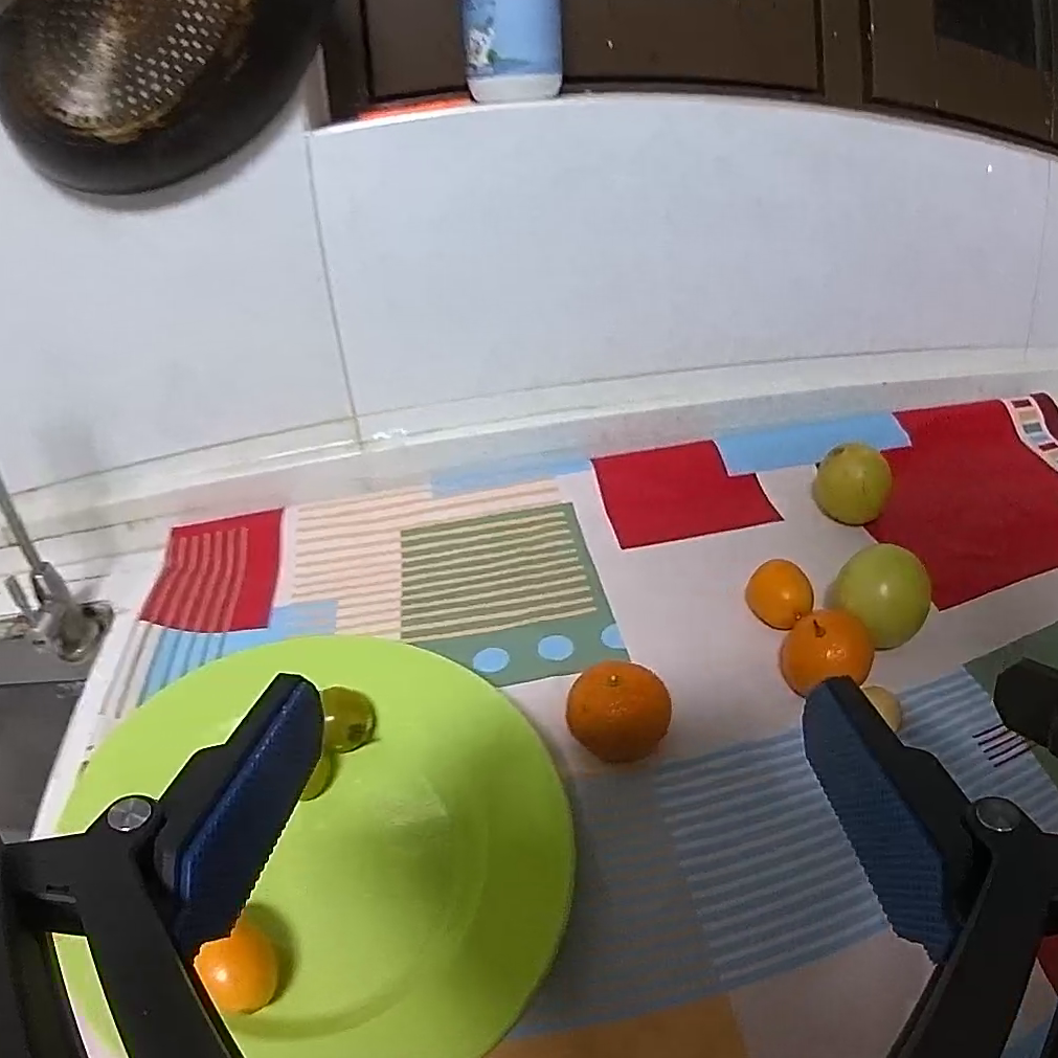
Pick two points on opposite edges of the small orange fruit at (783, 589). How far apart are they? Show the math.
Real span ≈ 3.1 cm
Edges: (755, 613), (804, 572)
Span in the image = sqrt((804 - 755)^2 + (613 - 572)^2) = 64 px
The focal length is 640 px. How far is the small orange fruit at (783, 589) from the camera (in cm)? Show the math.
Depth = focal length * real span / span in the image = 640 * 3.1 / 64 = 31.0 cm
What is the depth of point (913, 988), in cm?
14.7
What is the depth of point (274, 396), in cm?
38.3
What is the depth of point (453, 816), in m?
0.221
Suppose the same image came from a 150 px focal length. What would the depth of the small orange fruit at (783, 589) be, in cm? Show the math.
Depth = focal length * real span / span in the image = 150 * 3.1 / 64 = 7.3 cm
